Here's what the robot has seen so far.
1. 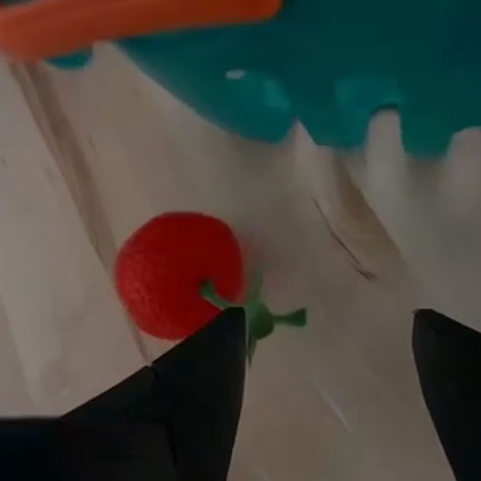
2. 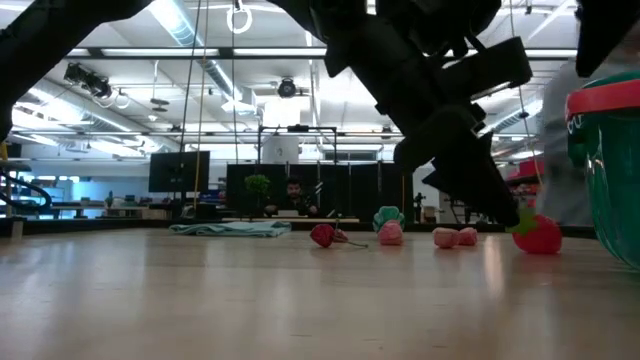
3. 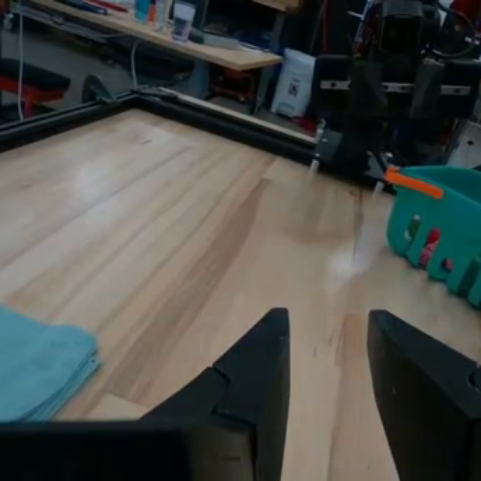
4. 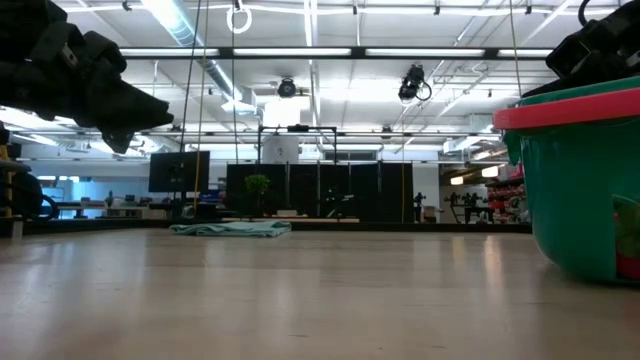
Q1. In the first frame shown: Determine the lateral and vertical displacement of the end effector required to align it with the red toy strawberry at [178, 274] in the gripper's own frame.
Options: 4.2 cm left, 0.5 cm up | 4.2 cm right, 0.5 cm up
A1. 4.2 cm left, 0.5 cm up

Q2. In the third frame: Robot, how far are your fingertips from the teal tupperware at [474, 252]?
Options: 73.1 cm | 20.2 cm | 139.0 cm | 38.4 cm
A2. 38.4 cm

